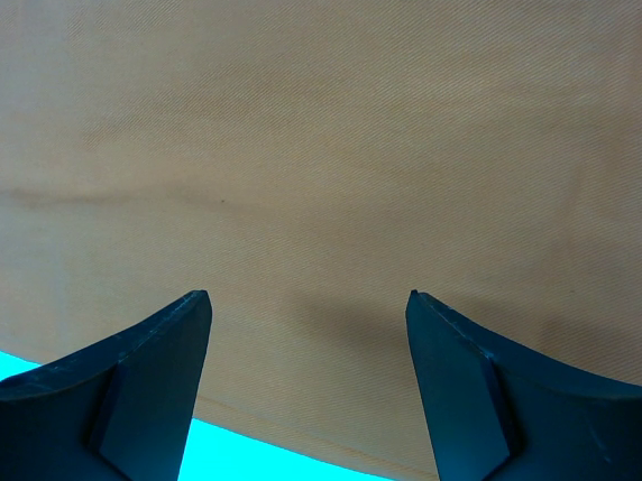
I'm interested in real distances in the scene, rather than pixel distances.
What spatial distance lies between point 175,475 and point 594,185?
176mm

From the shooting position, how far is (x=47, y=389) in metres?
0.065

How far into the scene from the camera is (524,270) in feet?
0.602

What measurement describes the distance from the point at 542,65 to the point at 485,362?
5.74 inches

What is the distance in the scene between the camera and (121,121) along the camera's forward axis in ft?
0.816

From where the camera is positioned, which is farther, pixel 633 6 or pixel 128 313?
pixel 128 313

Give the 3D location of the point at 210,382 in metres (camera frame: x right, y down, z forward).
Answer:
(-0.058, 0.075, 0.231)

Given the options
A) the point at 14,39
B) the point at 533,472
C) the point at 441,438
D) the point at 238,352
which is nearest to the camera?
the point at 533,472

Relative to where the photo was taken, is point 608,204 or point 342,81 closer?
point 608,204

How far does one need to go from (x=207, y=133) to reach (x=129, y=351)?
0.162 meters

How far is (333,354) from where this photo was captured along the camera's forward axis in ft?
0.685

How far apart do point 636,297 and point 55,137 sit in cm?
31.3

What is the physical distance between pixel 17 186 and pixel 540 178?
30.4 cm

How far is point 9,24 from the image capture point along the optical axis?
0.283 metres

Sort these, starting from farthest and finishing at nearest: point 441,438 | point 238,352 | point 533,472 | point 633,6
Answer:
1. point 238,352
2. point 633,6
3. point 441,438
4. point 533,472

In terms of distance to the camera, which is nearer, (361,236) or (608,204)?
(608,204)

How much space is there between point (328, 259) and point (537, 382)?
0.142m

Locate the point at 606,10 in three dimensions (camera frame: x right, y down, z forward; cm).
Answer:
(11.0, -8.9, 17.2)

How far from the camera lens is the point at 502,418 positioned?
7.6cm

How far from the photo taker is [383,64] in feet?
0.657

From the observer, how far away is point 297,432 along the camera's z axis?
21.5 centimetres

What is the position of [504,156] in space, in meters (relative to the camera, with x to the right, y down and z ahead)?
(0.076, -0.035, 0.185)

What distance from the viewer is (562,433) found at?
5.8 cm
